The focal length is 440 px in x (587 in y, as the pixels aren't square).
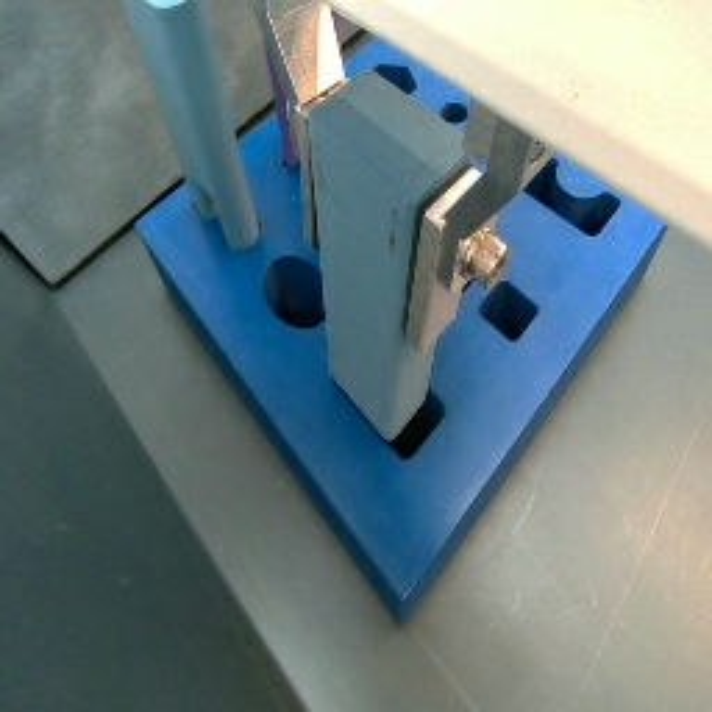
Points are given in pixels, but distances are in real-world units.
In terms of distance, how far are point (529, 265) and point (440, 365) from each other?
0.068m

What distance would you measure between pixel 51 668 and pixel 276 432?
0.359 ft

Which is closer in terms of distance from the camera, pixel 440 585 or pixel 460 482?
pixel 460 482

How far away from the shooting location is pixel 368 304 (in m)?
0.153

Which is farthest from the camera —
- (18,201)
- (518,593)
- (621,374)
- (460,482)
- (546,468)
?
(18,201)

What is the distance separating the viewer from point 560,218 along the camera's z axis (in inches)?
9.45

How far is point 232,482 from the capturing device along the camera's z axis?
244 mm

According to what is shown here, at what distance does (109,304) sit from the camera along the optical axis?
0.311m

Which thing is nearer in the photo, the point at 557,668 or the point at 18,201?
the point at 557,668

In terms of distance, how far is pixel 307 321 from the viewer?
28.0cm

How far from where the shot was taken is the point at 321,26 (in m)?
0.129

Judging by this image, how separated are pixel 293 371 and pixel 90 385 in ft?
0.451

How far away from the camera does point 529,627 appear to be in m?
0.199

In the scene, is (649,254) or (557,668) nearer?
(557,668)

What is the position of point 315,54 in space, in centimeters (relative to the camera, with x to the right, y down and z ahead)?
(-1.0, -7.0, 13.1)

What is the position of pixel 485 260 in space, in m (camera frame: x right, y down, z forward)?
(0.037, -0.020, 0.117)

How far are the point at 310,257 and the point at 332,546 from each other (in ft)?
0.385

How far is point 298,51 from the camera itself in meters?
0.129

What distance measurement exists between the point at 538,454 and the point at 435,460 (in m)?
0.082

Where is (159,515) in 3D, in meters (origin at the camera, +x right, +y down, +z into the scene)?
(-0.093, 0.058, 0.215)

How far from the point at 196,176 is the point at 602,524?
0.251m

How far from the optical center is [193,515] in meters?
0.237

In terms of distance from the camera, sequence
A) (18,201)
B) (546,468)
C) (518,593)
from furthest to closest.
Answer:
(18,201) → (546,468) → (518,593)
